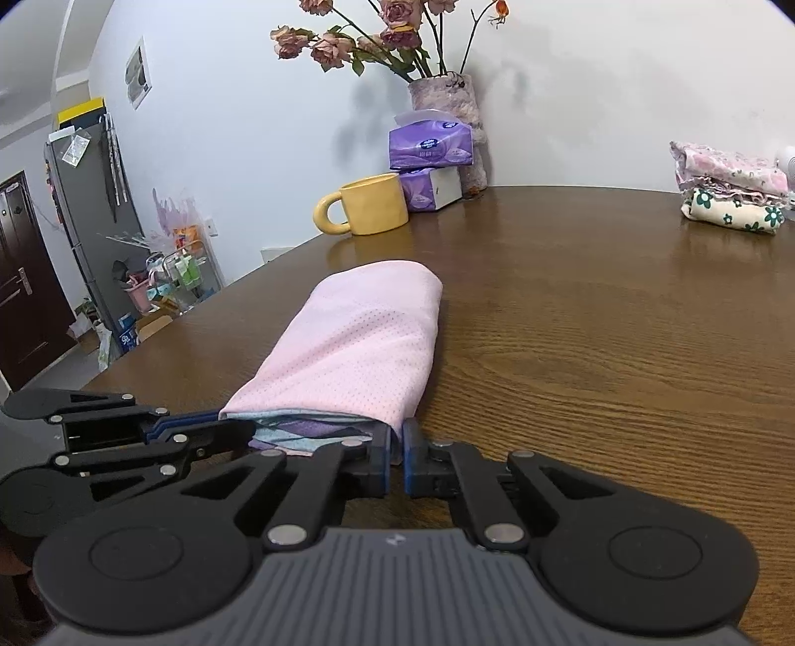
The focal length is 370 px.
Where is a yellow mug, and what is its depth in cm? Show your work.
Pixel: (373, 202)
Edge pixels: (313, 219), (404, 198)
Span in pixels = √((404 - 313)² + (219 - 198)²) = 93 px
Physical span ≈ 14.2 cm
Depth = focal length · physical span / span in pixels = 370 · 14.2 / 93 = 56.5 cm
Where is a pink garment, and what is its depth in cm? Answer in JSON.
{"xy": [357, 351], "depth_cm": 17.4}
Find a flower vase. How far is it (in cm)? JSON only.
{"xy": [451, 93], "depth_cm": 57.4}
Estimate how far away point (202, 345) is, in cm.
34.4
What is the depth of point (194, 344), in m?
0.35
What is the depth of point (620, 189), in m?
0.55
